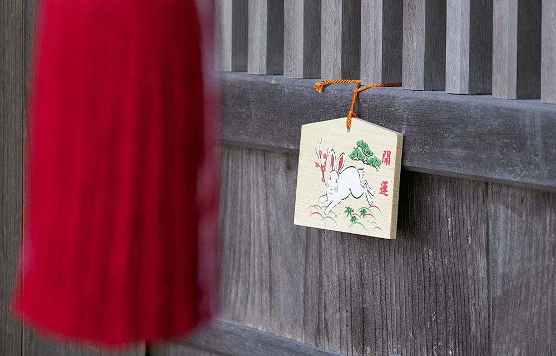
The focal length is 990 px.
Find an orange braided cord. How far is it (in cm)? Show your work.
Location: (355, 92)
Edge pixels: (314, 88), (400, 85)
Size in pixels = sqrt((400 - 314)**2 + (88 - 85)**2) = 86 px
Physical size ~ 10.6 cm
Distance from the camera = focal length * physical size / size in pixels = 990 * 10.6 / 86 = 122.0 cm
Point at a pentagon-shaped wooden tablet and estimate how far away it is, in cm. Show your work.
Location: (349, 177)
Edge pixels: (338, 118), (359, 234)
Size in pixels = sqrt((359 - 338)**2 + (234 - 118)**2) = 118 px
Physical size ~ 14.1 cm
Distance from the camera = focal length * physical size / size in pixels = 990 * 14.1 / 118 = 118.3 cm
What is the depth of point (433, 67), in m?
1.152
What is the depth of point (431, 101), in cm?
113.0
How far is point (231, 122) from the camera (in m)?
1.356
